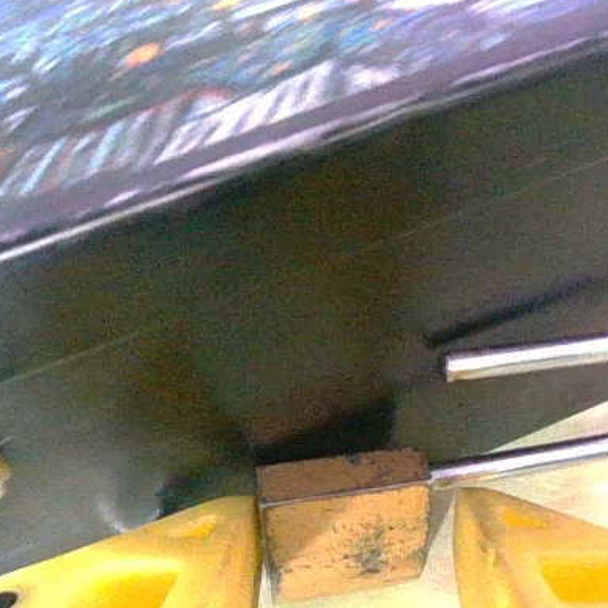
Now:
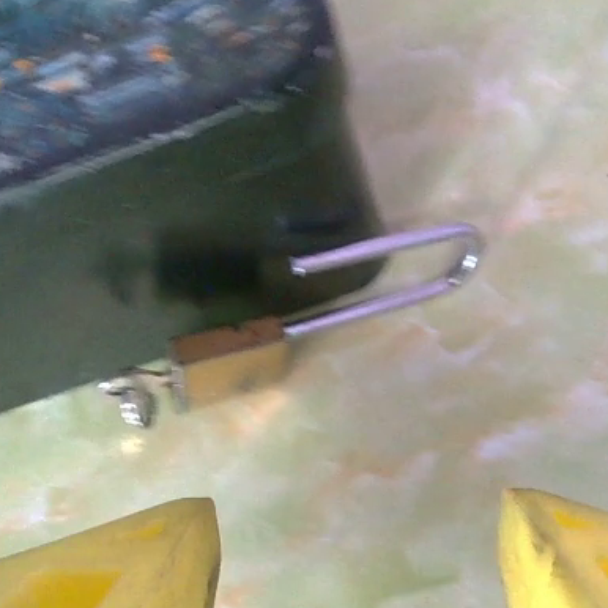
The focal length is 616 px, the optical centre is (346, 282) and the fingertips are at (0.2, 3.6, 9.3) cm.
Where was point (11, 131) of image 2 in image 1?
[372, 48]
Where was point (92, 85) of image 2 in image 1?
out of view
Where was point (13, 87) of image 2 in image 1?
[346, 13]
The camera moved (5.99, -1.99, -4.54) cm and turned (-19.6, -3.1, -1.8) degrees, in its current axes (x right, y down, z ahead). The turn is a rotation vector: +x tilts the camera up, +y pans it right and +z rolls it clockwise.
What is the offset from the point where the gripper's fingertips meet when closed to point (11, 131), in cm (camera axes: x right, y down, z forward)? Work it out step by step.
Match in image 1: (372, 48)
Lens distortion: small
Corrected for the turn = (372, 48) rotated by (19.6, 3.1, 1.8) degrees = (429, -242)
Parallax in x = 429 - 11 = 418 px
Pixels from centre = 429 - 346 = 83 px
Depth = (focal length · move right - pixels from centre · move ahead) / parallax = (616 · 5.99 - 83 · (-4.54)) / 418 = (3689.84 - (-376.82)) / 418 = 4066.66 / 418 = 9.7 cm
Right of the camera = (x - centre x) · depth / focal length = (11 - 346) · 9.7 / 616 = -5.3 cm
Down from the camera = (y - centre y) · depth / focal length = (131 - 282) · 9.7 / 616 = -2.4 cm
From the fingertips = (right, down, depth) - fingertips = (-5.3, -2.4, 9.7) - (0.2, 3.6, 9.3) = (-5.5, -6.0, 0.4) cm
If I closed now, would that point be between the fingertips? no
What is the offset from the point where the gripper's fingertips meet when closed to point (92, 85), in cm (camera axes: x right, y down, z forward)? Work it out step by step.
Match in image 1: out of view, so can't triangulate
Depth by eye ≈ 9.7 cm
Right of the camera = (x - centre x) · depth / focal length = (92 - 346) · 9.7 / 616 = -4.0 cm
Down from the camera = (y - centre y) · depth / focal length = (85 - 282) · 9.7 / 616 = -3.1 cm
From the fingertips = (right, down, depth) - fingertips = (-4.0, -3.1, 9.7) - (0.2, 3.6, 9.3) = (-4.2, -6.7, 0.4) cm
If I closed now, would that point be between the fingertips? no
